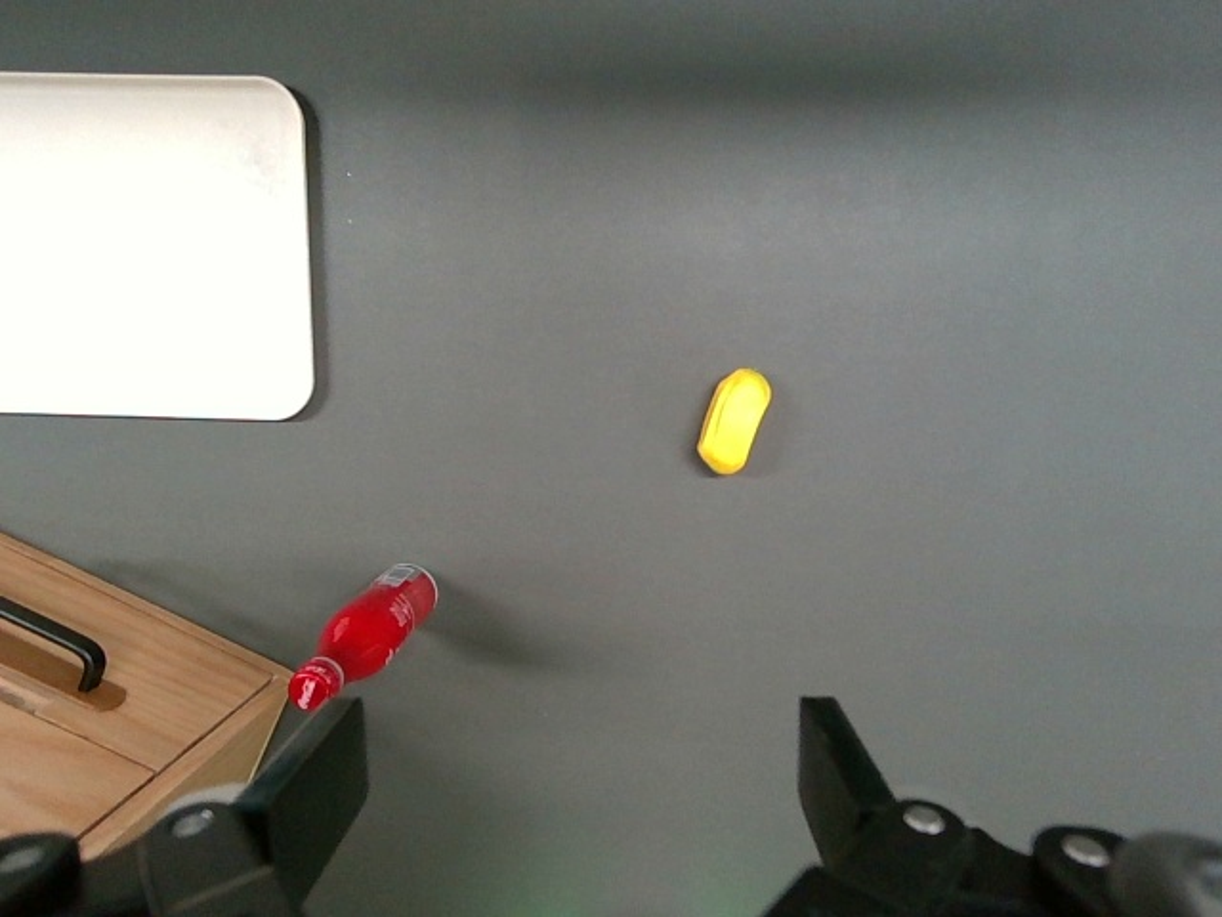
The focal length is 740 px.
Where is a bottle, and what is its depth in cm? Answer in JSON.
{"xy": [367, 631], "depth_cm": 50.8}
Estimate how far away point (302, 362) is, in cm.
59.9
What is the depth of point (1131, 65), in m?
0.56
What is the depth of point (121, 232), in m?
0.58
